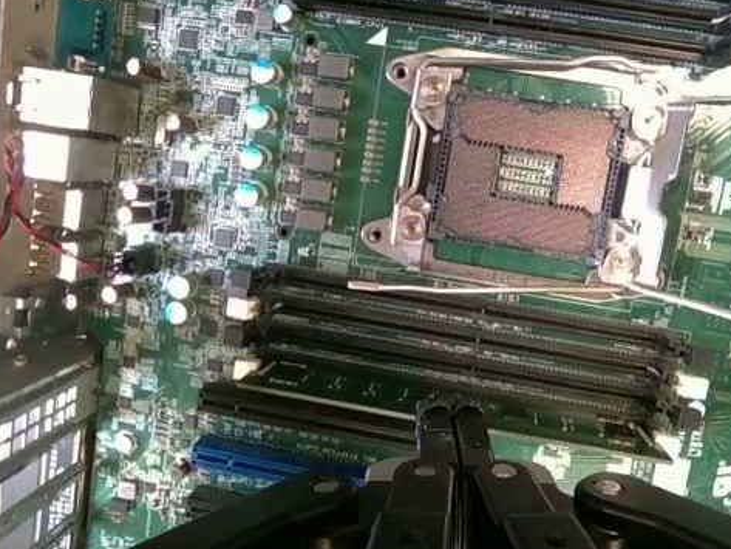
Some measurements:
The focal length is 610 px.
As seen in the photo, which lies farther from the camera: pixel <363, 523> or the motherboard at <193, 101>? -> motherboard at <193, 101>
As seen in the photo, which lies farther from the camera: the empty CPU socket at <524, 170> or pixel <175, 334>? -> pixel <175, 334>
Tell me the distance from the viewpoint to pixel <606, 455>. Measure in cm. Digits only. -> 21.0
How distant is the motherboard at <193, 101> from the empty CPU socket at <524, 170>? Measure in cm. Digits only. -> 11.8
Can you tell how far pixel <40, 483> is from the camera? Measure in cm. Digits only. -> 21.7
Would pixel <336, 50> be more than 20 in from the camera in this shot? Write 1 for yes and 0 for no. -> 0
